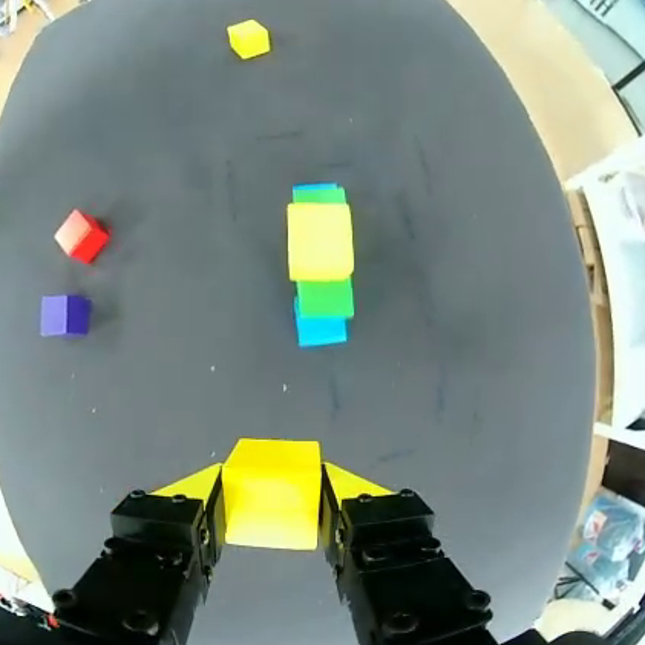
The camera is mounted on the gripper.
Operator: Would sliding the red cube at pixel (81, 238) a little rightward in the image bring it nearer to the yellow cube at pixel (320, 227)?
Robot: yes
Operator: To correct an aim that landed on the purple cube at pixel (65, 314) when the yellow cube at pixel (320, 227) was the target, which way in the image should it move, left or right?
Robot: right
Operator: If this photo were mirrored horizontally, which would appear on the right, the blue cube at pixel (316, 331) or the purple cube at pixel (65, 314)?
Robot: the purple cube
